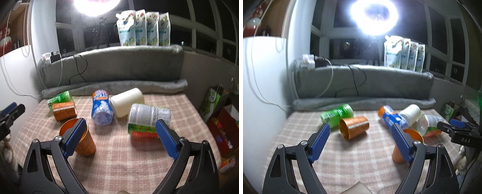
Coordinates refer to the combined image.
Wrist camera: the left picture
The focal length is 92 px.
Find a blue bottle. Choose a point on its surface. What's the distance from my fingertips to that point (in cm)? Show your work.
Where the fingertips would meet: at (120, 119), depth ~ 12.9 cm
Blue bottle: at (101, 110), depth ~ 23.9 cm
Ahead = object depth - fingertip depth = 23.9 - 12.9 = 11.0 cm
Right of the fingertips ~ -5.0 cm
Down from the fingertips ~ 0.7 cm
Straight-line distance = sqrt(ahead**2 + right**2 + down**2) = sqrt(11.0**2 + (-5.0)**2 + 0.7**2) = 12.1 cm
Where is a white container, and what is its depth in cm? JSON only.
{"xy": [127, 103], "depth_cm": 26.3}
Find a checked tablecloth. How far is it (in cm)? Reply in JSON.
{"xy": [122, 158], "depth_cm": 17.4}
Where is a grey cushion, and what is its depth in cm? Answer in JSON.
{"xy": [112, 67], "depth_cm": 39.5}
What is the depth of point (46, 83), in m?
0.463
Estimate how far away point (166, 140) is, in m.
0.074
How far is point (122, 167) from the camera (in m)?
0.155
